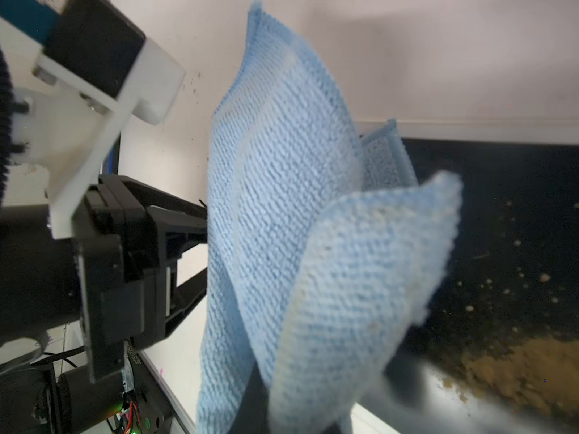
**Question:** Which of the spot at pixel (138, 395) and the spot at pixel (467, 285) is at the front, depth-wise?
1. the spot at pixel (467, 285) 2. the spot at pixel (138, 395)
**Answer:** 1

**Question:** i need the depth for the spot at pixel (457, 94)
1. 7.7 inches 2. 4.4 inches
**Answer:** 2

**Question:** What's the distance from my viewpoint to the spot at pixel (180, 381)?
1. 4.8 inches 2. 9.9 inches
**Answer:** 2

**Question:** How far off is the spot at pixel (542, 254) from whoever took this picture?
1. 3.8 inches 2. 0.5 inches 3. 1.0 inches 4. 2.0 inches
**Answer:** 1

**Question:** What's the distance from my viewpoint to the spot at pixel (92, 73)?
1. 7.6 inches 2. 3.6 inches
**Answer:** 2

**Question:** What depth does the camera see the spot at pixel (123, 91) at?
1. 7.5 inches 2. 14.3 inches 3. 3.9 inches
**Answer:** 3

